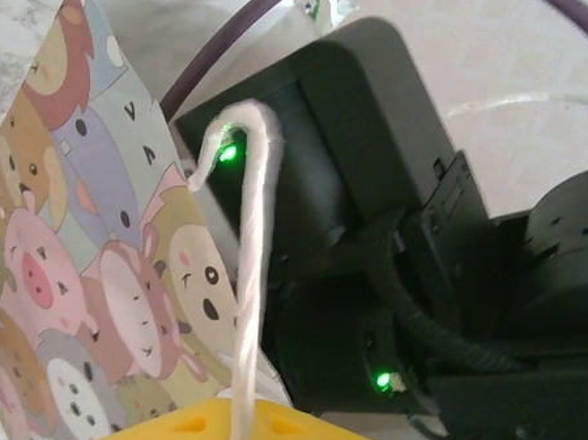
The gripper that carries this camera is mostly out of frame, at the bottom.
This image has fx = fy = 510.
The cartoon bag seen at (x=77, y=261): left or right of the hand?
left
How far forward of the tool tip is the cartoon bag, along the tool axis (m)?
0.103 metres
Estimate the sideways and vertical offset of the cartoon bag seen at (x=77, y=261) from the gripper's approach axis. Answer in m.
left 0.063 metres, down 0.023 metres
